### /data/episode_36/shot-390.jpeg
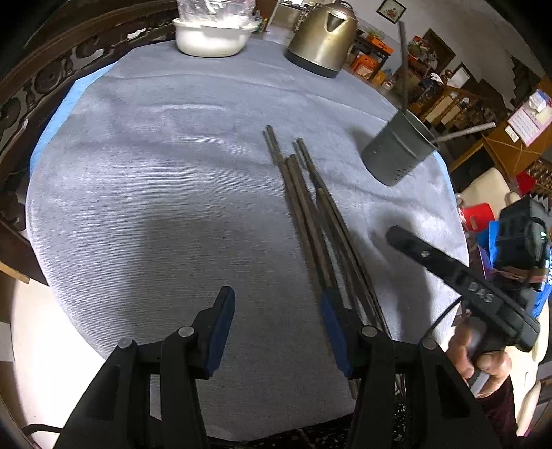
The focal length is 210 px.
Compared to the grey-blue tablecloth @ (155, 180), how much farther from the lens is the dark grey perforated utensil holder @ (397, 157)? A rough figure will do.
Roughly 7 cm.
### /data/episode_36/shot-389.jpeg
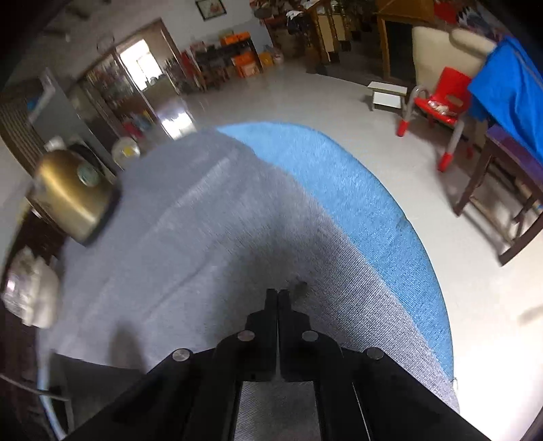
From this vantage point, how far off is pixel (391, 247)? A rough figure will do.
Roughly 16 cm.
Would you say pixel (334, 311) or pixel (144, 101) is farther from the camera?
Pixel (144, 101).
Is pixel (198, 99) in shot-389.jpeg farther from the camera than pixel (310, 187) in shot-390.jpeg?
Yes.
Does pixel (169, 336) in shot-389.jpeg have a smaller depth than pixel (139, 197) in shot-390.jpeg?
No.
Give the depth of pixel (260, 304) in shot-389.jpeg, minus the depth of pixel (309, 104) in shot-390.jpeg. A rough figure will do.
-13 cm.
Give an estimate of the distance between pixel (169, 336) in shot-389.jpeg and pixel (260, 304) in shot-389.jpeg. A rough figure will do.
Roughly 10 cm.
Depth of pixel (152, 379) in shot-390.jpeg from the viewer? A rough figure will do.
Roughly 10 cm.
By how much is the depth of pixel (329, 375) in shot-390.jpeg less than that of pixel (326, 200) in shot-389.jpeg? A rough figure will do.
5 cm.
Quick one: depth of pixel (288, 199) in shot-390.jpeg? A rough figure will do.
Roughly 20 cm.
